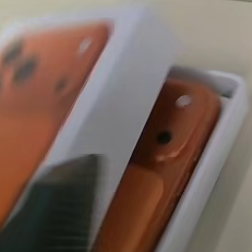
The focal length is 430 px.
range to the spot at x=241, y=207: 17 cm
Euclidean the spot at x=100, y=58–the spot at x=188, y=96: 4 cm
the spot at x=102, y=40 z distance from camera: 17 cm
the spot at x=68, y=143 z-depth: 14 cm
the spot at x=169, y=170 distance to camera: 16 cm
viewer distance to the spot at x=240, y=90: 18 cm
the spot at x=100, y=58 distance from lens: 16 cm
